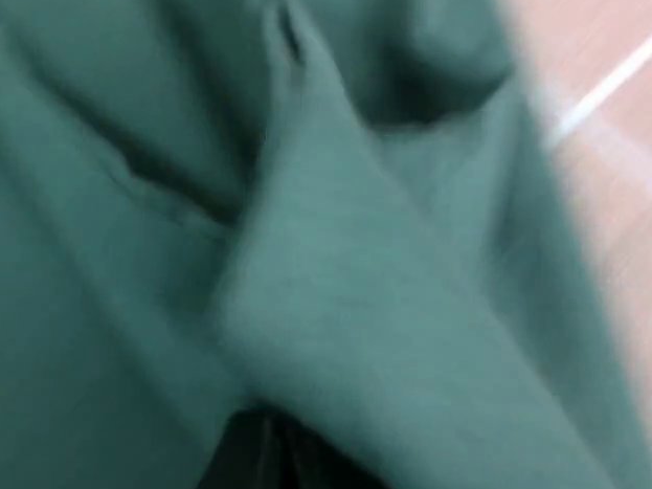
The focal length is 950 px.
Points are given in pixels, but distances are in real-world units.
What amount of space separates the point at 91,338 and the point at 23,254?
0.061 feet

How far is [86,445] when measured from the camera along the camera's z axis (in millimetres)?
148

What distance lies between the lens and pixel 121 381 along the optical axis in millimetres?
152

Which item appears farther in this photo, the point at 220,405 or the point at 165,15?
the point at 165,15

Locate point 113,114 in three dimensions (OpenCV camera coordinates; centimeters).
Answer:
(-3.8, -2.3, 16.6)

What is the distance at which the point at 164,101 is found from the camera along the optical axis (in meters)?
0.168

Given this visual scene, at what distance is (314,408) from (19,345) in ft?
0.209

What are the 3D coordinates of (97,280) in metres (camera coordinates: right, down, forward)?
(-0.038, 0.006, 0.155)

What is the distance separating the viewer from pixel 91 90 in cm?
16.7

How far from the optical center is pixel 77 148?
0.525 ft

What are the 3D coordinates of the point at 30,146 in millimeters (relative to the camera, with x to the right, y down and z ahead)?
(-51, -17, 160)

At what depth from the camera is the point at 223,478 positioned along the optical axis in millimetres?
96

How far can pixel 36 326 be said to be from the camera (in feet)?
0.501

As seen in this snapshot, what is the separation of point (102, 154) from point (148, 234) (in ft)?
0.055

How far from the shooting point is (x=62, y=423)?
0.148 meters

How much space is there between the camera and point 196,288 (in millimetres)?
154

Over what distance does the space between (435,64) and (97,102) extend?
63 millimetres
